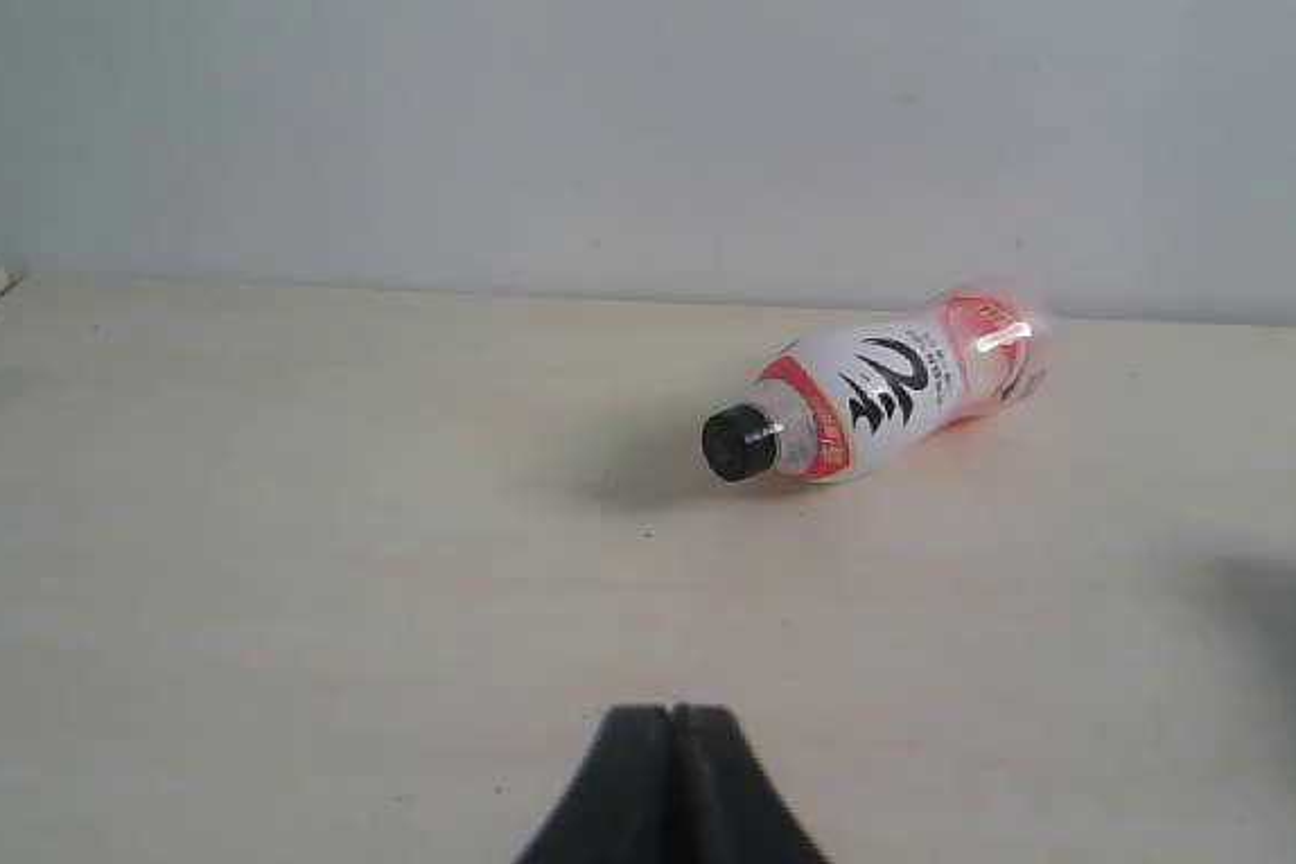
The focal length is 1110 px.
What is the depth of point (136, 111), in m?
0.628
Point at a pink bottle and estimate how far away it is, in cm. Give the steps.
Position in the image: (888, 384)
Edge pixels: (850, 328), (897, 452)
Span in pixels = sqrt((897 - 850)**2 + (452 - 328)**2) = 133 px
Physical span ~ 5.8 cm
Distance = focal length * physical span / span in pixels = 1110 * 5.8 / 133 = 48.4 cm
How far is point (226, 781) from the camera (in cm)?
35.2
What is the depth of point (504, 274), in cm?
68.5
